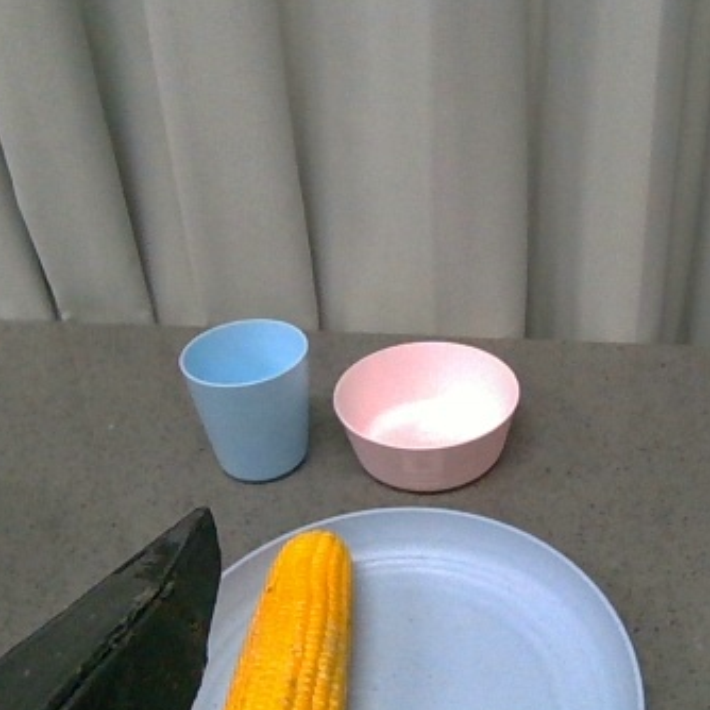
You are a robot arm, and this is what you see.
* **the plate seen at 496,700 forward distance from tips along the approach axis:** 18.0 cm
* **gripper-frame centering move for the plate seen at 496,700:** left by 0.2 cm; down by 27.2 cm
